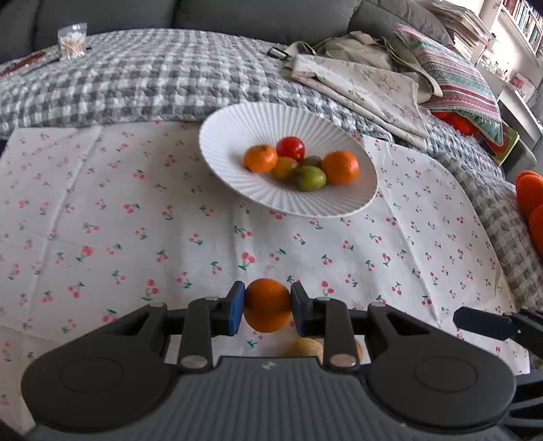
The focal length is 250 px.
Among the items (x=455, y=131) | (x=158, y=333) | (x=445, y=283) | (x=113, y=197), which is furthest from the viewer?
(x=455, y=131)

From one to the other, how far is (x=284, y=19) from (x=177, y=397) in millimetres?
872

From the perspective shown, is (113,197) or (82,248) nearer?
(82,248)

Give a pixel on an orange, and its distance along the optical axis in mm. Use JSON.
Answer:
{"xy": [267, 305], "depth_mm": 132}

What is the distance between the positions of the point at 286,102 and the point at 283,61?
200 millimetres

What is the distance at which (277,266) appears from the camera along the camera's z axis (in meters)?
0.224

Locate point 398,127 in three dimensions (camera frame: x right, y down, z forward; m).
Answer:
(0.256, -0.196, 0.420)

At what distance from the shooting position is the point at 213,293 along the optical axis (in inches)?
7.60

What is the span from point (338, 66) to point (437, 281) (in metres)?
0.501

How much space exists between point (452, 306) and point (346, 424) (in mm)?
286

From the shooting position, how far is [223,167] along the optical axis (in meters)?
0.240

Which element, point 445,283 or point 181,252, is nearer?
point 181,252

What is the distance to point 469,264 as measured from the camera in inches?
10.95

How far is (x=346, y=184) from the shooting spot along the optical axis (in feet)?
0.923

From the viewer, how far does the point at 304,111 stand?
34.3cm

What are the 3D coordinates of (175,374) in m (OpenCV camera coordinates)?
(-0.025, 0.039, 0.056)

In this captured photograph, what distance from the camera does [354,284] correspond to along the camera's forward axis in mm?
228

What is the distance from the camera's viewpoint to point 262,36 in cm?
62.0
